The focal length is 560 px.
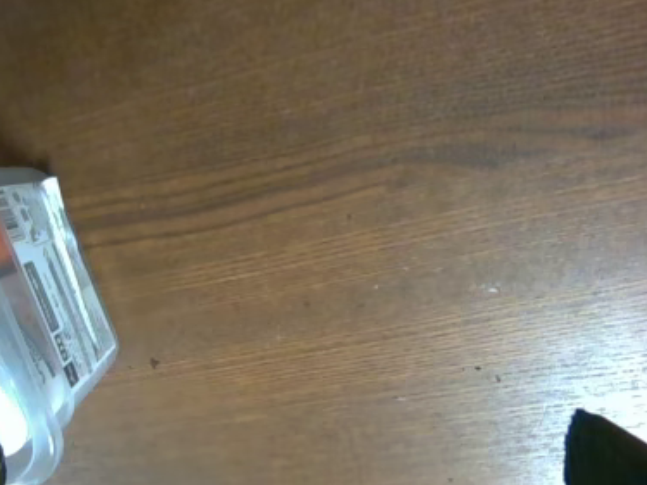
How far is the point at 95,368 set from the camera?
0.254m

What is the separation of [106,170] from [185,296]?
0.250 feet

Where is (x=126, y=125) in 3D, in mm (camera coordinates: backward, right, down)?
(-271, -98, -59)

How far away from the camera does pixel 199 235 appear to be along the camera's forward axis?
28.0cm

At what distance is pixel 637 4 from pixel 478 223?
0.115m

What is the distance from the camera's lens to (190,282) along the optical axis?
285 mm

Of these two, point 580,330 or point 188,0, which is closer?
point 188,0

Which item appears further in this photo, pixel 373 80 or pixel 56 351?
pixel 373 80

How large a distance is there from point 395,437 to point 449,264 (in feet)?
0.314

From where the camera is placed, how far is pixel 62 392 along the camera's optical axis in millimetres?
220

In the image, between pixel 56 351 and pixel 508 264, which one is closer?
pixel 56 351

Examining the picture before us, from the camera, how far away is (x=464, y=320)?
0.286m

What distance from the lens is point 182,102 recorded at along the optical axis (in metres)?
0.269

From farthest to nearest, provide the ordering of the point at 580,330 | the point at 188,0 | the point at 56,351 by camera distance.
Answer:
1. the point at 580,330
2. the point at 188,0
3. the point at 56,351

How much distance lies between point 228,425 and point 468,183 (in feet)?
0.577

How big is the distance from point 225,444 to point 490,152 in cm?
20.3

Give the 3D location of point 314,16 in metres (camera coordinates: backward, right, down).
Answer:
(-0.261, -0.004, -0.105)

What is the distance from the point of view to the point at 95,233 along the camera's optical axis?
0.281 m

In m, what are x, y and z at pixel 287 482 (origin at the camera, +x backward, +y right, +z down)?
(-0.304, -0.020, 0.131)

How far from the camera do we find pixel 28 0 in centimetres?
26.1

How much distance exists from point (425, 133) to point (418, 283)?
0.238 feet

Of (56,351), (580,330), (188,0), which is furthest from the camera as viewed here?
(580,330)

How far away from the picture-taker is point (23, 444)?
19.7 cm
